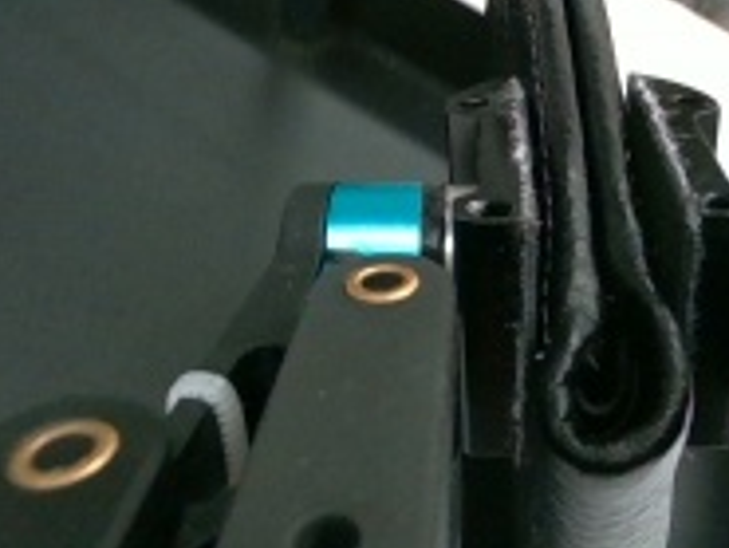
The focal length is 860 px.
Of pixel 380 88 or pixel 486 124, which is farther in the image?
pixel 380 88

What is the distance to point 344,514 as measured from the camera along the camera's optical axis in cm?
5.5

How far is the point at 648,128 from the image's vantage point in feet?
0.31

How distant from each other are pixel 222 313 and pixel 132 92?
0.06 meters

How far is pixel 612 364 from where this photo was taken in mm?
85

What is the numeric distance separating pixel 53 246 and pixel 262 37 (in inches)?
2.91

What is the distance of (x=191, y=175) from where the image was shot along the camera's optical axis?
193 millimetres

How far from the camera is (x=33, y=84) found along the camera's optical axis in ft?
0.66

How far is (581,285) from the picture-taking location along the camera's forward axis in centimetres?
8.6

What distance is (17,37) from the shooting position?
20.7cm

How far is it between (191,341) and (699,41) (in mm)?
211

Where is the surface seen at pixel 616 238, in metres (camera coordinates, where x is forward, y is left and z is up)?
(0.088, -0.027, 0.004)

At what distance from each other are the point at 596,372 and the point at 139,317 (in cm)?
11.0

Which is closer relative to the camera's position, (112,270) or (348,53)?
(112,270)

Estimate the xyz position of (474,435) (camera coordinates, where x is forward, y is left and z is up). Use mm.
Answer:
(93, -12, -17)

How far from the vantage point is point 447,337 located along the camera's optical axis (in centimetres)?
7.1

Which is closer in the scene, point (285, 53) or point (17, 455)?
point (17, 455)
